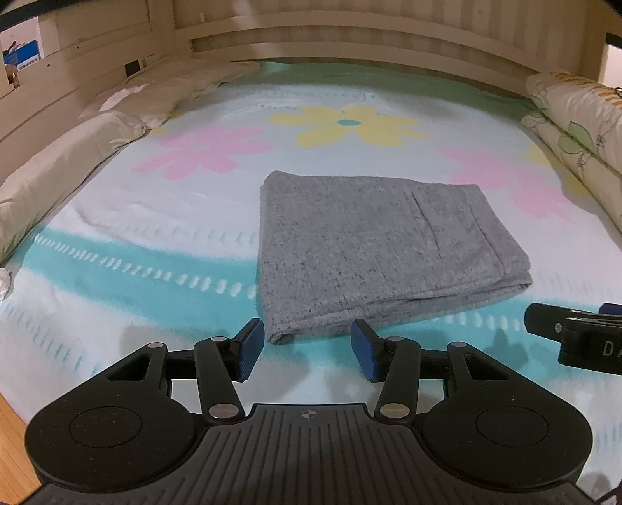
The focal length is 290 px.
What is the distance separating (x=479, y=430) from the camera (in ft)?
0.160

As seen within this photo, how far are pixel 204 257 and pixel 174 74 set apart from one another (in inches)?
36.00

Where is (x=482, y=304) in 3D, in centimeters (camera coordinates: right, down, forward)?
(18.6, 4.6, 26.9)

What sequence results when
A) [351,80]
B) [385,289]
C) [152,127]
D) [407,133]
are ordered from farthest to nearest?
[351,80] > [152,127] > [407,133] > [385,289]

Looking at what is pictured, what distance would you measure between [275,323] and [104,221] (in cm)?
37.6

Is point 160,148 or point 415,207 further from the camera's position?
point 160,148

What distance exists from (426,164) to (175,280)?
17.21 inches

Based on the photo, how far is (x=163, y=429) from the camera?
0.051 m

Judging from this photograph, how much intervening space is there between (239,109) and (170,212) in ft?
1.449

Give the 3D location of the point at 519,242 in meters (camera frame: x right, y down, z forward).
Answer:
(0.299, -0.028, 0.330)

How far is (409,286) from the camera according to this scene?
0.247 meters

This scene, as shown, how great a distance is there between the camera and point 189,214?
1.285 feet

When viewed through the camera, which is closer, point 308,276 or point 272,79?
point 308,276

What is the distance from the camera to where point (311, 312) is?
24.0cm

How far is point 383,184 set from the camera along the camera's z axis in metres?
0.361

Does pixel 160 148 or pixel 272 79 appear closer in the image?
pixel 160 148

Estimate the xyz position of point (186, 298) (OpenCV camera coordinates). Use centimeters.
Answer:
(-13.4, 4.0, 29.3)

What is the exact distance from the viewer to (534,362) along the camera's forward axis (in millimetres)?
221

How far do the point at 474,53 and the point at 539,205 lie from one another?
2.875 feet

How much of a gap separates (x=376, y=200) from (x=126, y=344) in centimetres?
33.1

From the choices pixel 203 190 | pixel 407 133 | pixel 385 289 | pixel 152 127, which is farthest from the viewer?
pixel 152 127

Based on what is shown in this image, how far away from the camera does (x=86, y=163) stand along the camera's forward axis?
19.91 inches

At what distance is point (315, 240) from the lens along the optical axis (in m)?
0.303
